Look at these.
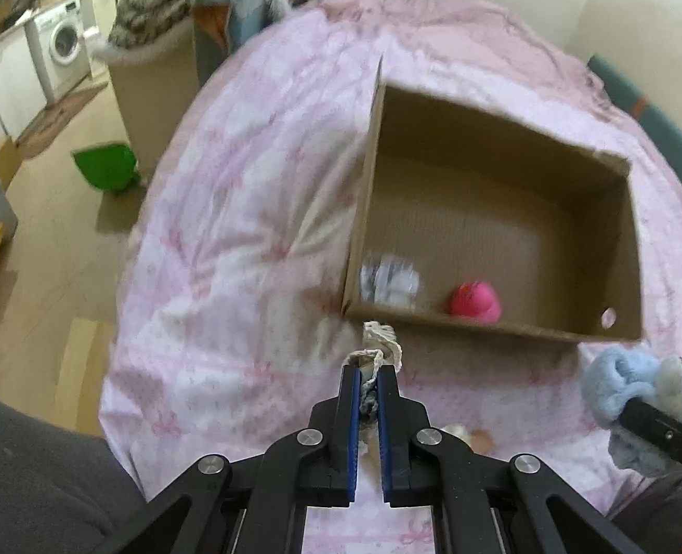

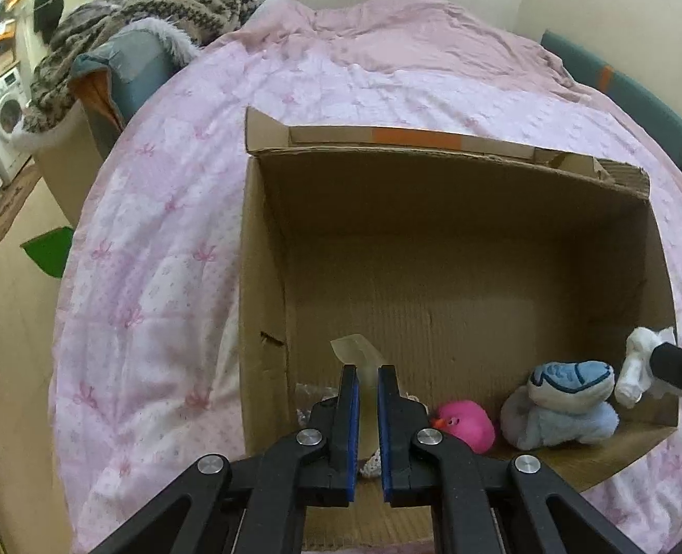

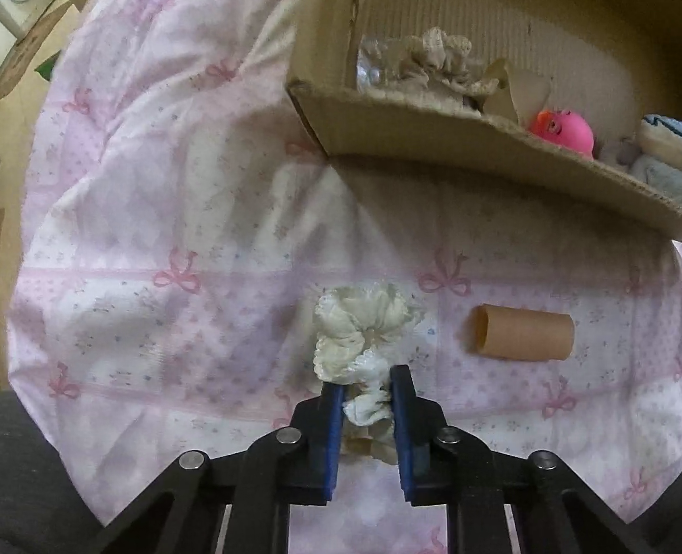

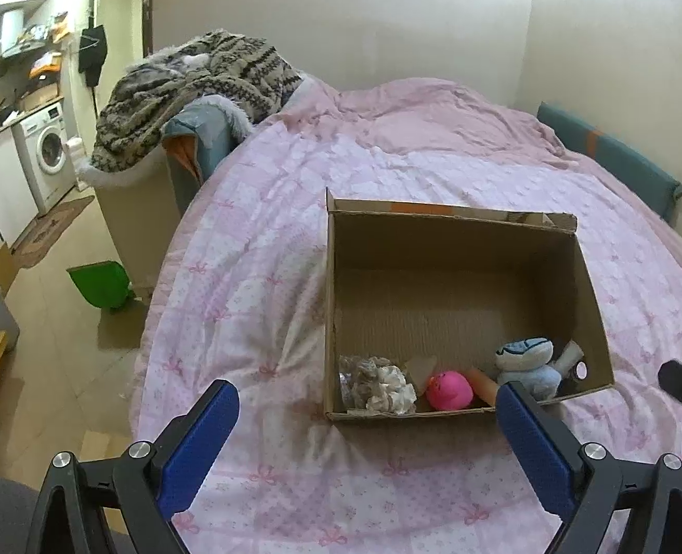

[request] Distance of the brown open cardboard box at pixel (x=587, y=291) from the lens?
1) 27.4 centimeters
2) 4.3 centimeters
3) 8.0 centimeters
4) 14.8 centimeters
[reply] 1
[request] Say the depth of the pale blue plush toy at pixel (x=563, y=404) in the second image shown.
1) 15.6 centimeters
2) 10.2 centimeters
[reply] 1
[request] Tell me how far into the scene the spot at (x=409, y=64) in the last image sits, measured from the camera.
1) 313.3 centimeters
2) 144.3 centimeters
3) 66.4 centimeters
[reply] 2
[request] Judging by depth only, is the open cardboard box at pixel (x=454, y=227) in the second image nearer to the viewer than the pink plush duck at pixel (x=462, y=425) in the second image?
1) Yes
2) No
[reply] 2
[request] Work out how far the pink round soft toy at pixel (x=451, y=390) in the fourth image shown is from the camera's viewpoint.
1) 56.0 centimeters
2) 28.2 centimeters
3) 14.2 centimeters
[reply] 2
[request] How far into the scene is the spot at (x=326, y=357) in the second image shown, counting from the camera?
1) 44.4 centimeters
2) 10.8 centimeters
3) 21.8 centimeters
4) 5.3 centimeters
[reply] 3
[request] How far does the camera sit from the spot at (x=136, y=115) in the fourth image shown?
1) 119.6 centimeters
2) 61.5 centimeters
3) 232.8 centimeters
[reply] 2
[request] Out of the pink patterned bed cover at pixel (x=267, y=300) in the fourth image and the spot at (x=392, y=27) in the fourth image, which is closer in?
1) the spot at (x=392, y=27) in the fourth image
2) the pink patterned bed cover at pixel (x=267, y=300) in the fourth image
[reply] 2
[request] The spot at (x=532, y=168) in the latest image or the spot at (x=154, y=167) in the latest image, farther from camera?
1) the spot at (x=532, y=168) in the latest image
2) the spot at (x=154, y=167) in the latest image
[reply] 1
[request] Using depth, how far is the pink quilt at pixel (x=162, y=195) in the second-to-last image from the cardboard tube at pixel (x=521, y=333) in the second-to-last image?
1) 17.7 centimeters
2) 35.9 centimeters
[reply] 1
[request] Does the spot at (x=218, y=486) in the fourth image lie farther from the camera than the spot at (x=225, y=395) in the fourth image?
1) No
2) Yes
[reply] 2
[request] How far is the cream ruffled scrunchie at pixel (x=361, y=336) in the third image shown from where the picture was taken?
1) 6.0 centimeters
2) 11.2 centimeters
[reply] 2
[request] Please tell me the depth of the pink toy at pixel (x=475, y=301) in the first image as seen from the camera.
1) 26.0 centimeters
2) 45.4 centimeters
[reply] 1
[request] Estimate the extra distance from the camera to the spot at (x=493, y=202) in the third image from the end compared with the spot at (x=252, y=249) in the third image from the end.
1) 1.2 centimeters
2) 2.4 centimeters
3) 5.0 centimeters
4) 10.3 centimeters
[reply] 3
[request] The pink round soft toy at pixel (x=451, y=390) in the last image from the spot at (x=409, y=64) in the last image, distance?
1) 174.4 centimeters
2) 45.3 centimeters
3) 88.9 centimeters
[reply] 1
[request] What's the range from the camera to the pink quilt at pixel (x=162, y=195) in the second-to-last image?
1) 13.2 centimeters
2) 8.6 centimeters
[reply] 1
